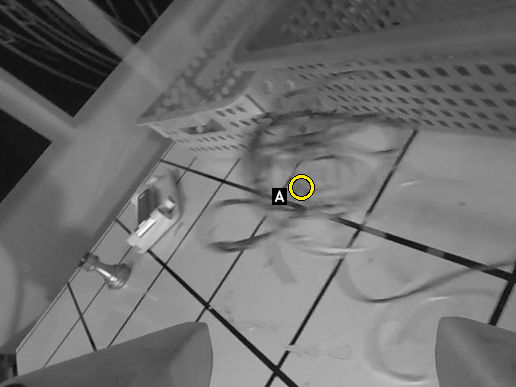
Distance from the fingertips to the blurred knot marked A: twenty-four centimetres.
